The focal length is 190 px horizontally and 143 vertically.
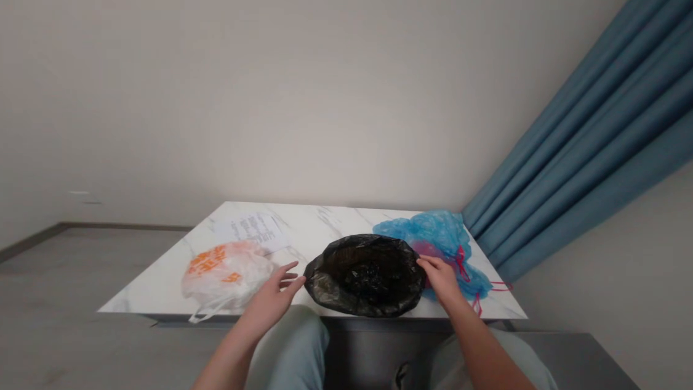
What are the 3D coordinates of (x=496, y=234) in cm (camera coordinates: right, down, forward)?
(62.2, 21.5, 73.1)

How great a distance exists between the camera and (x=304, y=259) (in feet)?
2.42

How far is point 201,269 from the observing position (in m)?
0.57

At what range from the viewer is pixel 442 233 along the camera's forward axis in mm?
710

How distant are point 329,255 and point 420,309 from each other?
37.0 cm

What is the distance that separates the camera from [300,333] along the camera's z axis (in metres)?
0.40

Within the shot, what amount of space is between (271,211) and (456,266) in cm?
83.7

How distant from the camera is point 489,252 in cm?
77.7

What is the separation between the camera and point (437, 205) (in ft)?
5.81

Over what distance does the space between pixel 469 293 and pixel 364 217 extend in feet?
1.81

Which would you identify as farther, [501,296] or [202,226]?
[202,226]

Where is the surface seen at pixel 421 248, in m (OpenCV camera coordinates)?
(0.270, 0.256, 0.658)

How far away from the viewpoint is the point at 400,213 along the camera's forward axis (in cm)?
98.1

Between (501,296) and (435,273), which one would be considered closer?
(435,273)

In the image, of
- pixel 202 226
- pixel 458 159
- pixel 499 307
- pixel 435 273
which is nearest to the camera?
pixel 435 273

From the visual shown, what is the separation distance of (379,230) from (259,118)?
5.251 ft

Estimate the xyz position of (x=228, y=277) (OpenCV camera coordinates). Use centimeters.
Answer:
(-31.7, 29.8, 56.0)

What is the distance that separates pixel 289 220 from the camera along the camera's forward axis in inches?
36.10

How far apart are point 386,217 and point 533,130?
0.70 meters

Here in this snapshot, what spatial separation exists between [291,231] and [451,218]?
68.6 cm

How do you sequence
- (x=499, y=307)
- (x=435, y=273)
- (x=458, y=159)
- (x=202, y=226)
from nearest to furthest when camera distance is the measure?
(x=435, y=273), (x=499, y=307), (x=202, y=226), (x=458, y=159)

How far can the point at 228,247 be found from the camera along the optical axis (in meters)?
0.61
